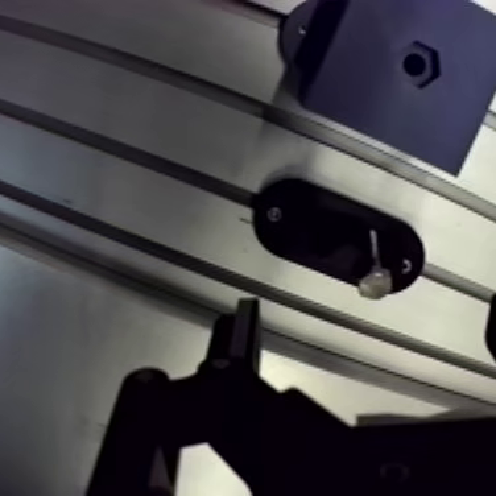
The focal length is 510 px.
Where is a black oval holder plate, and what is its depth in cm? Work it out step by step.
Position in the image: (313, 226)
Opposite edges: (253, 204), (420, 268)
Span in pixels = sqrt((420 - 253)^2 + (268 - 204)^2) = 179 px
Real span ≈ 10.4 cm
Depth = focal length * real span / span in pixels = 510 * 10.4 / 179 = 29.6 cm
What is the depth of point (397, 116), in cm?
20.3
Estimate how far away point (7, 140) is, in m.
0.273
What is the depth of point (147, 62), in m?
0.264
